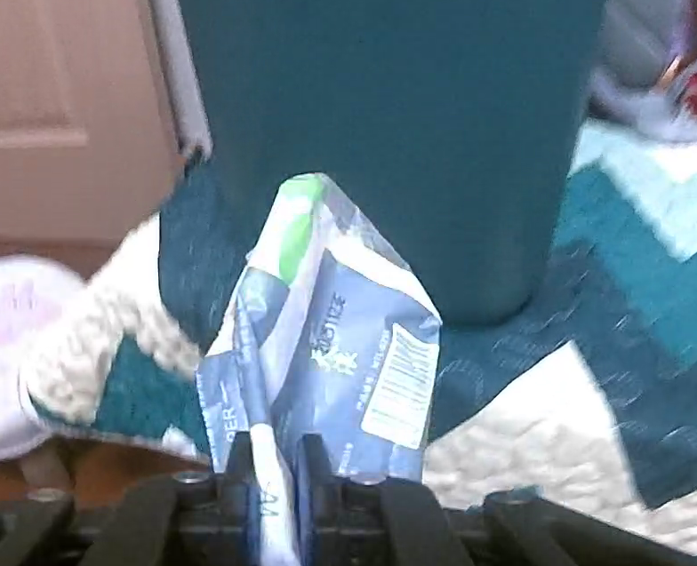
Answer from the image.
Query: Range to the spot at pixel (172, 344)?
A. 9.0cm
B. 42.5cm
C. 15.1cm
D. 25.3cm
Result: B
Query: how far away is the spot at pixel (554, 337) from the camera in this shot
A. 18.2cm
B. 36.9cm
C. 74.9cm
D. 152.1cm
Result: B
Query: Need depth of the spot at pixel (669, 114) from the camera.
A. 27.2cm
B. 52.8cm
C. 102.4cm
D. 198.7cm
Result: B
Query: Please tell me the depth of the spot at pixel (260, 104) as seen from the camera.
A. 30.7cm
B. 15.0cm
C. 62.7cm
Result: A
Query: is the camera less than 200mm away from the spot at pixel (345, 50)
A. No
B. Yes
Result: A
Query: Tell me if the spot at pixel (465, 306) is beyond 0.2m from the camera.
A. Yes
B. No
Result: A
